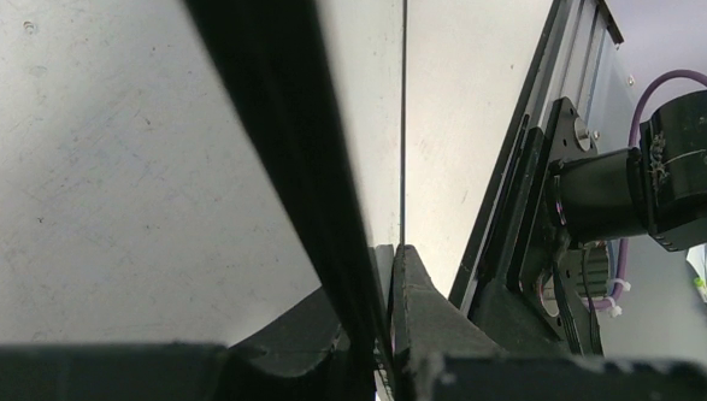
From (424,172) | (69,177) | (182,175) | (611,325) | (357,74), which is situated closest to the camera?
(69,177)

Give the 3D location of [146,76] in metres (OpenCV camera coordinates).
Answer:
(-0.071, -0.043, 0.186)

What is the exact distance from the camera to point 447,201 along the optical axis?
292 mm

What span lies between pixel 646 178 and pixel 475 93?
122 mm

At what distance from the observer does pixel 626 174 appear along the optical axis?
331 millimetres

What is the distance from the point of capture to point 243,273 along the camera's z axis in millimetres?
197

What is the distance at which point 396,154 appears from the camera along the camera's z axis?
0.886 ft

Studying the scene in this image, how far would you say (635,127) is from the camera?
0.48 meters

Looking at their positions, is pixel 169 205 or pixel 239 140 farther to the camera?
pixel 239 140

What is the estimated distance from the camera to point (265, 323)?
0.654ft

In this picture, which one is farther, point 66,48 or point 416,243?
point 416,243

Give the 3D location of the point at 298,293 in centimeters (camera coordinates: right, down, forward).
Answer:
(-2.1, 3.7, 21.2)

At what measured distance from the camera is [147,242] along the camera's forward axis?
0.577ft

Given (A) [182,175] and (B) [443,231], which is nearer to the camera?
(A) [182,175]

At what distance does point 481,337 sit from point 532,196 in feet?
0.97

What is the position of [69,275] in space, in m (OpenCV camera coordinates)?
(-0.082, 0.022, 0.159)

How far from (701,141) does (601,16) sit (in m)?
0.34

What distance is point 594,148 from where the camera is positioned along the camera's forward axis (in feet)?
1.46

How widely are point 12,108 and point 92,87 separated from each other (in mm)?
23

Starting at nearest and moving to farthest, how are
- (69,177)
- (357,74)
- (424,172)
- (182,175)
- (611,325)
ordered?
(69,177)
(182,175)
(357,74)
(424,172)
(611,325)

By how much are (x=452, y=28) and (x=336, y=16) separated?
109 millimetres

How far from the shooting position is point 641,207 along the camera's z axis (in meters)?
0.32

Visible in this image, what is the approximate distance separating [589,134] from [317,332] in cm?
43.1
